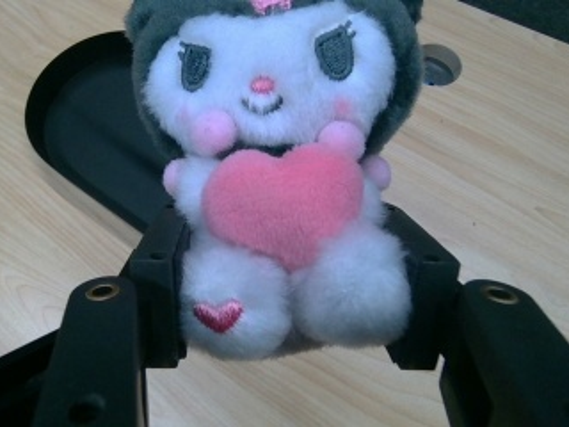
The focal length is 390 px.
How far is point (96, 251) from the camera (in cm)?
31.7
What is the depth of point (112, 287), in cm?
7.2
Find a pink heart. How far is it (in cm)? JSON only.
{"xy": [283, 200], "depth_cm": 7.6}
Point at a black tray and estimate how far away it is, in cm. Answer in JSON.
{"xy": [89, 137], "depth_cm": 35.3}
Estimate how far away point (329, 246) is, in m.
0.076
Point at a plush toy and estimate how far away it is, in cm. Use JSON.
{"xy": [278, 80], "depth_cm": 8.4}
